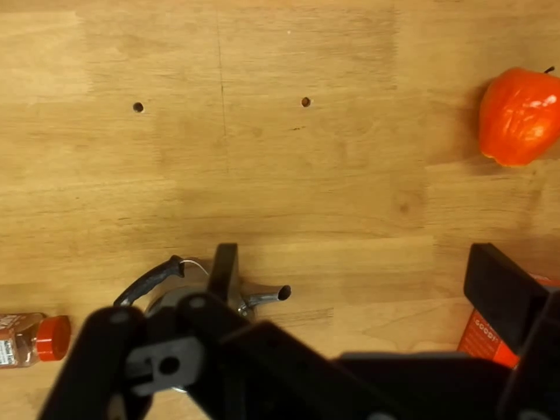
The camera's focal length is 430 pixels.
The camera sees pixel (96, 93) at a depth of 39.9 centimeters.
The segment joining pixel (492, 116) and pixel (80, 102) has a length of 37.8 centimeters.
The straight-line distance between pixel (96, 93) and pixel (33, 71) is 5.7 centimeters.
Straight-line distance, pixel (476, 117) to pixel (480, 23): 8.7 centimeters.
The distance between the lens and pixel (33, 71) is 39.0 centimeters.
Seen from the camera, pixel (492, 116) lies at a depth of 38.5 centimeters.
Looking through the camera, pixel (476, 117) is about 43.1 centimeters away.
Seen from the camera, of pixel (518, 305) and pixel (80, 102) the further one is pixel (80, 102).
